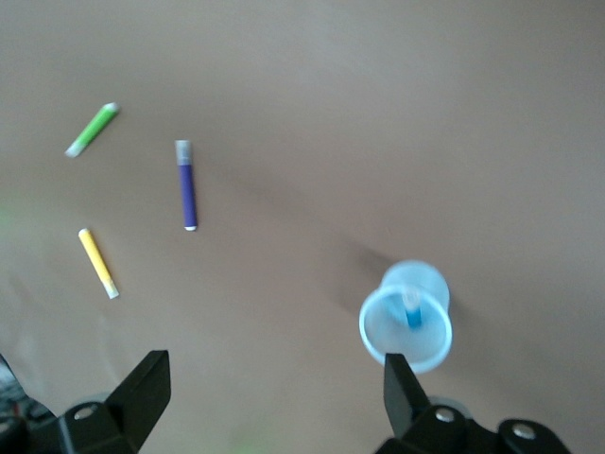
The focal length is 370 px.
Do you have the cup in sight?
Yep.
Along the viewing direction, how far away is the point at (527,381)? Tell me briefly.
Looks like 16.4 inches.
